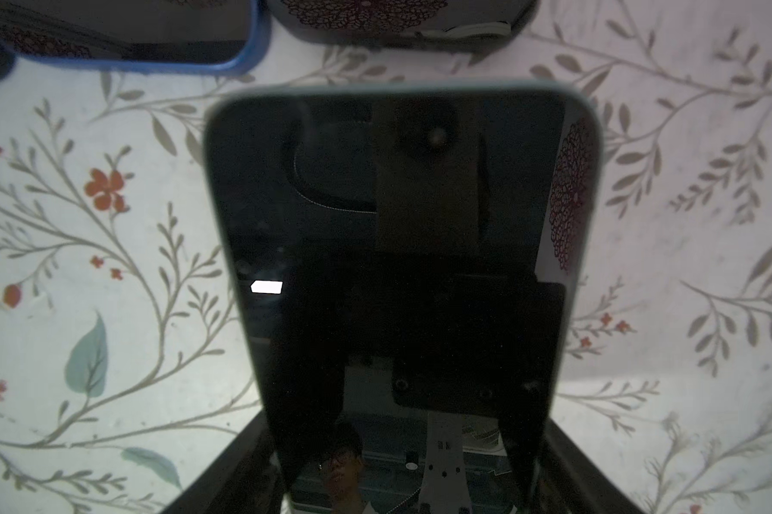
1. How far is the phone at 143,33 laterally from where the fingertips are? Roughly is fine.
7 centimeters to the left
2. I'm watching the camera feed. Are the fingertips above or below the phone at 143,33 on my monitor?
below
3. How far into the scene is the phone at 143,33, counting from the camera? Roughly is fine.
around 8 centimeters
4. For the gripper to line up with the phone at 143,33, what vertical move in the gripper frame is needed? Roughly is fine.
10 centimeters up
